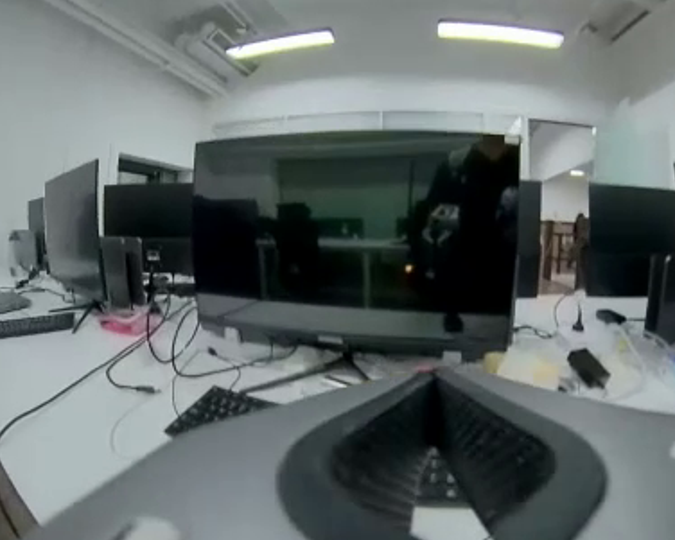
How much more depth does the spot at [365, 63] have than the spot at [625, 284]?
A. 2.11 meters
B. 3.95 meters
A
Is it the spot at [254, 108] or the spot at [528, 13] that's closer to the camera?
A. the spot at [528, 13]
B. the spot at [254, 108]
A
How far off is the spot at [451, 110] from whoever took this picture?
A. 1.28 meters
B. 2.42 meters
B
